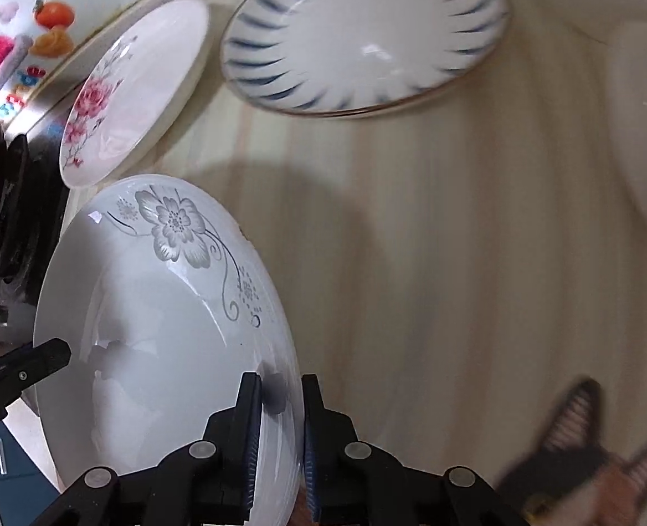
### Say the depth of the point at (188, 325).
Depth: 13.7 cm.

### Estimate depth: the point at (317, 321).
The depth is 15.4 cm.

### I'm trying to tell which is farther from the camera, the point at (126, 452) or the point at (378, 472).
The point at (126, 452) sits farther back.

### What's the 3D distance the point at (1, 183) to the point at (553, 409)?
I'd say 49.3 cm.

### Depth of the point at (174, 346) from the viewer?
The camera is 13.8 cm from the point at (174, 346).

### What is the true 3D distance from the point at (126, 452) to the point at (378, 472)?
I get 15.4 cm.

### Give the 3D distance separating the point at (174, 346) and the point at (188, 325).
Estimated: 1.3 cm.

